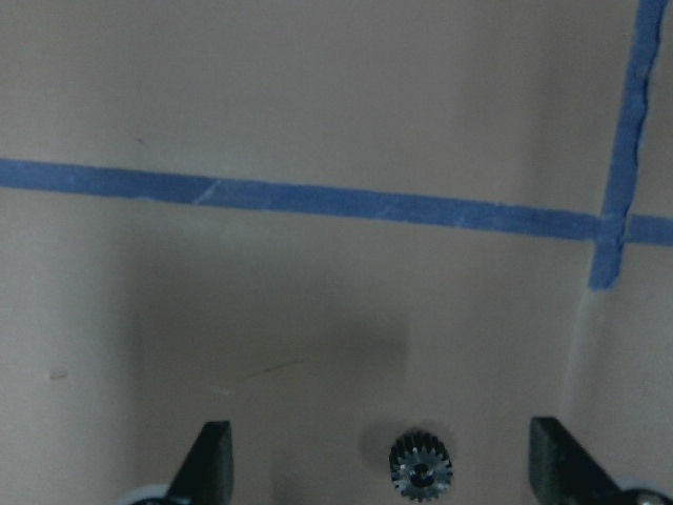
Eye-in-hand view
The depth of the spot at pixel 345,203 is 0.17 m.
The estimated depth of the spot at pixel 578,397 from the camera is 0.18 m.
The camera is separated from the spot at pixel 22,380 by 0.18 m.
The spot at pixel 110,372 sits 0.18 m from the camera.
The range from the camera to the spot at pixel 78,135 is 0.17 m.
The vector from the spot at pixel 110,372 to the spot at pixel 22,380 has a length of 0.03 m.
